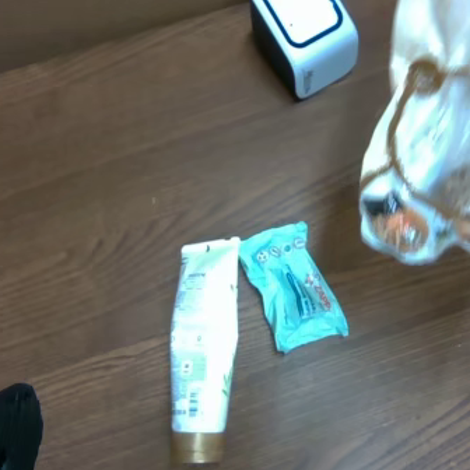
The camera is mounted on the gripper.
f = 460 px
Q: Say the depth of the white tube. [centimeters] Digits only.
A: 44.8
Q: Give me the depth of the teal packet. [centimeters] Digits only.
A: 45.4
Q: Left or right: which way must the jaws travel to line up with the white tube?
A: left
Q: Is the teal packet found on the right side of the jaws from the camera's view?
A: yes
